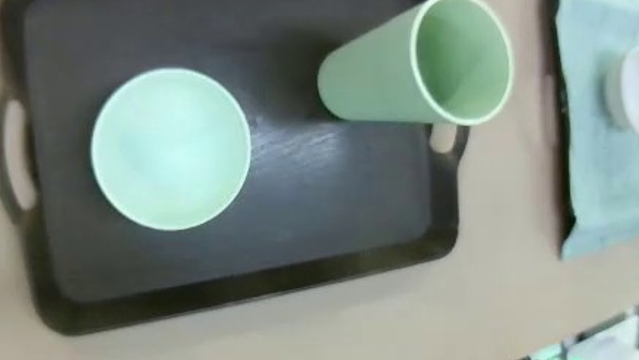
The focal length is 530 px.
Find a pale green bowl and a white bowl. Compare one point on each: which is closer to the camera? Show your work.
Pale green bowl: at (171, 139), depth ≈ 39.4 cm
White bowl: at (636, 106), depth ≈ 56.4 cm
Depths: 39.4 < 56.4
Closer to the camera: pale green bowl
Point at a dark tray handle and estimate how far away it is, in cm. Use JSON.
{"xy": [15, 186], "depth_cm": 37.5}
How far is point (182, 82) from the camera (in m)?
0.384
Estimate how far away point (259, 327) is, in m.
0.503
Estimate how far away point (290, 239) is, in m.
0.493
